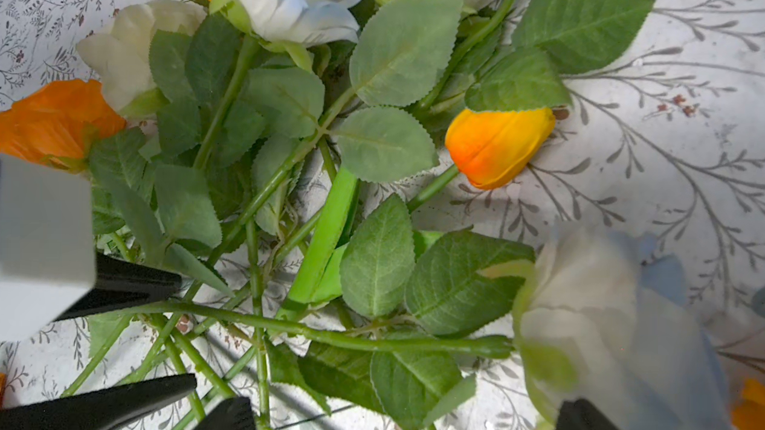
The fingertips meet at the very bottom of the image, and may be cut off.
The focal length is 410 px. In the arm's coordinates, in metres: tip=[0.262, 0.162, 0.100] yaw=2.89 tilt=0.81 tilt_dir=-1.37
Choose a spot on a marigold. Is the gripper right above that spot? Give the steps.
Marigold: at (49, 128)
Spot straight below the gripper: (500, 364)
Error right in the image: about -0.295 m
Error up in the image: about 0.129 m
Image right, in the arm's axes = (cos(yaw), sin(yaw)) = (cos(2.89), sin(2.89)) = (-0.969, 0.249)
Image up, in the arm's axes = (-sin(yaw), cos(yaw)) = (-0.249, -0.969)
Move = error right * image right + error up * image up = -0.295 * (-0.969, 0.249) + 0.129 * (-0.249, -0.969) = (0.254, -0.198) m
New position = tip + move = (0.262, 0.162) + (0.254, -0.198) = (0.516, -0.036) m
Distance to move = sqrt(0.254^2 + (-0.198)^2) = 0.322 m
Lined up (within 0.02 m)? 0.322 >= 0.02, so no
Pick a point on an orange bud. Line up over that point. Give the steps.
Orange bud: at (492, 141)
Spot straight below the gripper: (500, 364)
Error right in the image: about 0.008 m
Error up in the image: about 0.084 m
Image right, in the arm's axes = (cos(yaw), sin(yaw)) = (cos(2.89), sin(2.89)) = (-0.969, 0.249)
Image up, in the arm's axes = (-sin(yaw), cos(yaw)) = (-0.249, -0.969)
Move = error right * image right + error up * image up = 0.008 * (-0.969, 0.249) + 0.084 * (-0.249, -0.969) = (-0.029, -0.079) m
New position = tip + move = (0.262, 0.162) + (-0.029, -0.079) = (0.233, 0.083) m
Distance to move = sqrt((-0.029)^2 + (-0.079)^2) = 0.084 m
Lined up before moving (within 0.02 m)? 0.084 >= 0.02, so no
